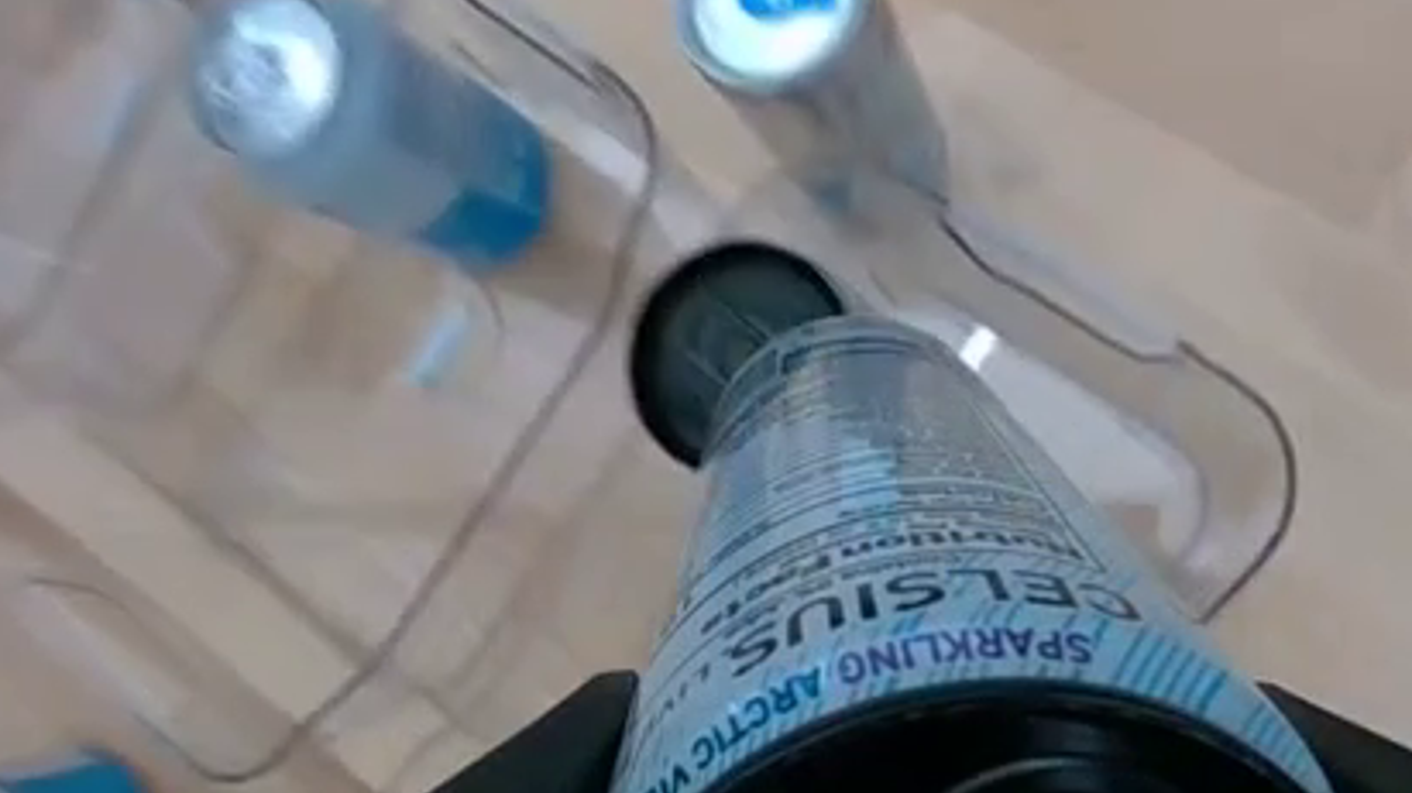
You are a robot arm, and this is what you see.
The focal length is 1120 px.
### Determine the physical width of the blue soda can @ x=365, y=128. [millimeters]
60

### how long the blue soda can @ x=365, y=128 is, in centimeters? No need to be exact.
13

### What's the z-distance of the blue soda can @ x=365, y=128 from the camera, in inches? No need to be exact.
13

